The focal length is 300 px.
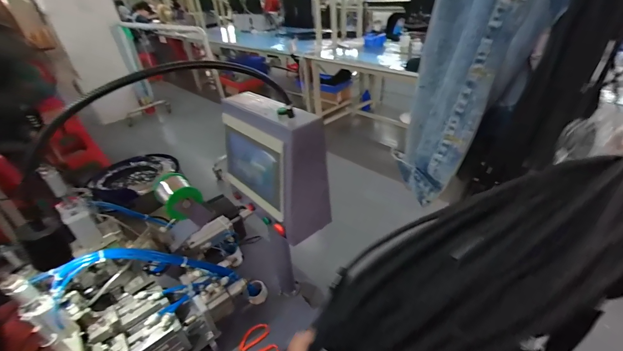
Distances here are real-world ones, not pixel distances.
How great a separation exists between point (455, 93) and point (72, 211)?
655 millimetres

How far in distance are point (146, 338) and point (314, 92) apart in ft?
7.26

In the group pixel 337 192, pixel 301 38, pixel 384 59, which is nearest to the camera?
pixel 337 192

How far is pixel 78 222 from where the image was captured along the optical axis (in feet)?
1.70

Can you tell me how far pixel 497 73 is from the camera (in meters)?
0.46

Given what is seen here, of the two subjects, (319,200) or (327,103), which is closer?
(319,200)

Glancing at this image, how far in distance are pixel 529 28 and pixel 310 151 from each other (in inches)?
14.12

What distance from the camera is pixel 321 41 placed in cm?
246.5

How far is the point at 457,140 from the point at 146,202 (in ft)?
2.60

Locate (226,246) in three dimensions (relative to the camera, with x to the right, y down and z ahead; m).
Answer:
(-0.227, 0.190, 0.805)

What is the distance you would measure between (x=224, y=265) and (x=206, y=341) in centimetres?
14.6

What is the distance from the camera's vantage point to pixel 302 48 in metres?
2.62

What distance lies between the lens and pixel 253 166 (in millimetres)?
552

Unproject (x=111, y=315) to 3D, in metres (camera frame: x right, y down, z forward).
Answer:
(-0.356, 0.250, 0.537)

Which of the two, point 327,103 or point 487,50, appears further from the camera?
point 327,103

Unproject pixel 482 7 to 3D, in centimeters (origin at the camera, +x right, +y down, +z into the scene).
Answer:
(24.1, -23.6, 42.4)

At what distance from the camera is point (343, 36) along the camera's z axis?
8.811 ft

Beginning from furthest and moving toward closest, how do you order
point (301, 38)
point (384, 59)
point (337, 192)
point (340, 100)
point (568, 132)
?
point (340, 100) > point (301, 38) > point (384, 59) > point (337, 192) > point (568, 132)

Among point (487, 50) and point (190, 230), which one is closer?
point (487, 50)

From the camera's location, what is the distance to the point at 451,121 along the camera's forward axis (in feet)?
1.59

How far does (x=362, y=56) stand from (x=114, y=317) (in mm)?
2361

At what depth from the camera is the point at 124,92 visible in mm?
2403

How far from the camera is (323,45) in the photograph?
8.095ft
